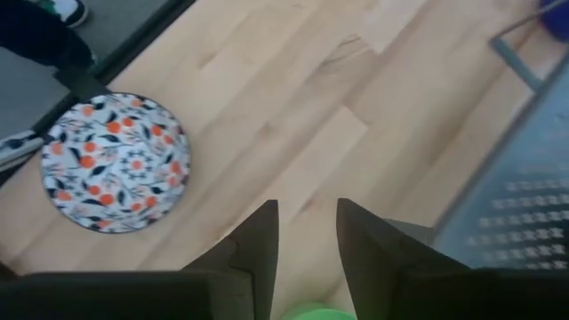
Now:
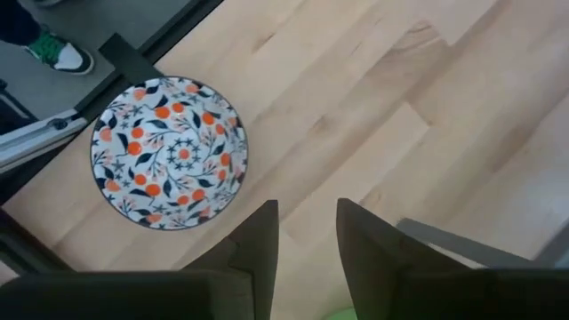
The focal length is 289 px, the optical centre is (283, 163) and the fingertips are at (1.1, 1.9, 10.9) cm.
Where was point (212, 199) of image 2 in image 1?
[162, 203]
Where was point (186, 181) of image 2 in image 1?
[140, 190]
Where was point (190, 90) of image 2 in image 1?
[135, 104]
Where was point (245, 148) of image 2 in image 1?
[188, 153]
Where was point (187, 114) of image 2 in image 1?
[137, 127]
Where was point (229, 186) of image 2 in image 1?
[177, 189]
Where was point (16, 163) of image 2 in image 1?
out of view
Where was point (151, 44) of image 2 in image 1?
[103, 68]
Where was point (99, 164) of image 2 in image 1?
[49, 176]
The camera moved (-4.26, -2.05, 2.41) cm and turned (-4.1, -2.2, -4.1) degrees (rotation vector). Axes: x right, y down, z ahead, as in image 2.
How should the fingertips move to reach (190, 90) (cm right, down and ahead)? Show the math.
Same point in image 1: (135, 104)
Lens distortion: small
Corrected for the turn = (135, 104) rotated by (4.1, 2.2, 4.1) degrees = (151, 73)
Shift in x = 151 - 190 = -39 px
Pixels from centre = 151 - 283 = -132 px
Depth = (focal length * move right - pixels from centre * move ahead) / shift = (289 * (-4.26) - (-132) * 2.41) / (-39) = (-1231.14 - (-318.12)) / (-39) = -913.02 / (-39) = 23.4 cm
Right of the camera = (x - centre x) * depth / focal length = (190 - 283) * 23.4 / 289 = -7.5 cm
Down from the camera = (y - centre y) * depth / focal length = (90 - 163) * 23.4 / 289 = -5.9 cm
Offset = (right, down, depth) - fingertips = (-7.5, -5.9, 23.4) - (1.1, 1.9, 10.9) = (-8.6, -7.8, 12.5) cm
Would the fingertips close on that exact spot? no
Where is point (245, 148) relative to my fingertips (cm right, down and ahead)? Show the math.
Same point in image 1: (188, 153)
Lens distortion: small
Corrected for the turn = (188, 153) rotated by (4.1, 2.2, 4.1) degrees = (201, 126)
Shift in x = 201 - 245 = -44 px
Pixels from centre = 201 - 283 = -82 px
Depth = (focal length * move right - pixels from centre * move ahead) / shift = (289 * (-4.26) - (-82) * 2.41) / (-44) = (-1231.14 - (-197.62)) / (-44) = -1033.52 / (-44) = 23.5 cm
Right of the camera = (x - centre x) * depth / focal length = (245 - 283) * 23.5 / 289 = -3.1 cm
Down from the camera = (y - centre y) * depth / focal length = (148 - 163) * 23.5 / 289 = -1.2 cm
Offset = (right, down, depth) - fingertips = (-3.1, -1.2, 23.5) - (1.1, 1.9, 10.9) = (-4.2, -3.1, 12.6) cm
Would the fingertips close on that exact spot? no
